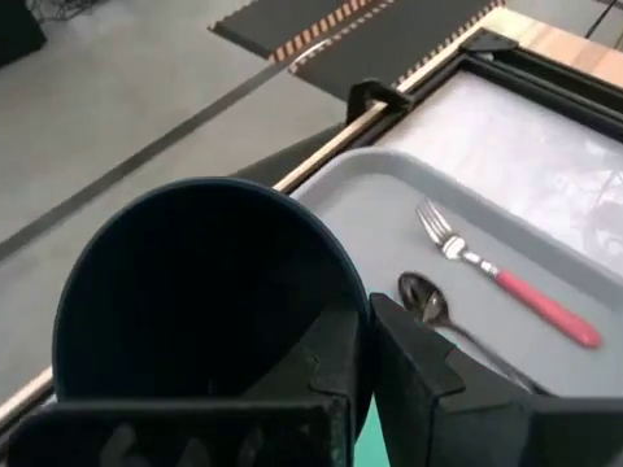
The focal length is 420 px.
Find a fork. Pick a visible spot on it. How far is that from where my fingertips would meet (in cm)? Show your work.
Where the fingertips would meet: pixel (363, 310), depth ≈ 11.0 cm
Fork: pixel (448, 240), depth ≈ 41.2 cm
Ahead = object depth - fingertip depth = 41.2 - 11.0 = 30.2 cm
Right of the fingertips ≈ 11.1 cm
Down from the fingertips ≈ -1.6 cm
Distance = sqrt(ahead^2 + right^2 + down^2) = sqrt(30.2^2 + 11.1^2 + (-1.6)^2) = 32.2 cm
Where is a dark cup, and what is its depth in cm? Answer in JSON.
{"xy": [212, 270], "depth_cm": 14.1}
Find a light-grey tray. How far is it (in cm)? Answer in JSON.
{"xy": [365, 192], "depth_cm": 45.7}
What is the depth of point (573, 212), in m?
0.44
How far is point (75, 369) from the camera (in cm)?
10.6
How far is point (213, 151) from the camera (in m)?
1.69
